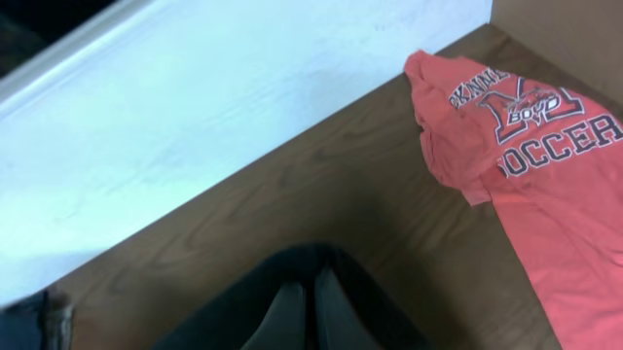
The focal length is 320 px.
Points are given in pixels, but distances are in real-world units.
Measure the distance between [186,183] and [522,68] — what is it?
0.699m

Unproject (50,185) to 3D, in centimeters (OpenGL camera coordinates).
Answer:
(-45.5, -2.0, -55.0)

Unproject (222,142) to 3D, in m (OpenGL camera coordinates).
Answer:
(-0.170, 0.062, -0.624)

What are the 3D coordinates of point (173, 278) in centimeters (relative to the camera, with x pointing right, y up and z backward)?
(-27.5, -21.5, -64.2)

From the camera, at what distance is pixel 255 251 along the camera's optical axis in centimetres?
60.6

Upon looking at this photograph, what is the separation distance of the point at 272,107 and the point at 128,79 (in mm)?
242

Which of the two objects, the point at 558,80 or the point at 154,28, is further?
the point at 558,80

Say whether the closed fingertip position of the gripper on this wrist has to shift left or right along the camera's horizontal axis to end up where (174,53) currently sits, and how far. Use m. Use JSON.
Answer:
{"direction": "left", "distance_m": 0.199}

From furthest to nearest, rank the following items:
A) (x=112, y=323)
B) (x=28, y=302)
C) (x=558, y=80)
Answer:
(x=28, y=302), (x=112, y=323), (x=558, y=80)

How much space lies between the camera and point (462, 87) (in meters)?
0.584

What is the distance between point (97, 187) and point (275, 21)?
447 mm

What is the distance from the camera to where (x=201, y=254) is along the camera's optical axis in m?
0.647

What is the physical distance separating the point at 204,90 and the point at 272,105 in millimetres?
128

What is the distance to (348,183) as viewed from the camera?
605 mm

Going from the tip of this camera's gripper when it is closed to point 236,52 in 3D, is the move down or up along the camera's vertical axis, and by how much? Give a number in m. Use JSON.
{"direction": "up", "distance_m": 0.227}

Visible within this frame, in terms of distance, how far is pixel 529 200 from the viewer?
0.471m

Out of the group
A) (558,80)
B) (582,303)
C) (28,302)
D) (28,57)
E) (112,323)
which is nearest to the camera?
(582,303)

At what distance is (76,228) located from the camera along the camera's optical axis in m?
0.648

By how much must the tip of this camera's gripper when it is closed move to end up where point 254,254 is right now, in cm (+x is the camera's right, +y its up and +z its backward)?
(-10.3, -11.9, -50.8)

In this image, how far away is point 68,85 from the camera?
1.463 ft

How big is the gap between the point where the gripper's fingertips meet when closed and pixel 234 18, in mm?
466

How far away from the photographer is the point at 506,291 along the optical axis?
0.436m

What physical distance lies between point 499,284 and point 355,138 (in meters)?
0.353

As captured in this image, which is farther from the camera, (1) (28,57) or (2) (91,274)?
(2) (91,274)

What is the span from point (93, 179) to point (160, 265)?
0.223 metres

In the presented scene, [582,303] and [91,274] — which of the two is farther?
[91,274]

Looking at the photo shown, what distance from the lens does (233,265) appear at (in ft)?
1.995
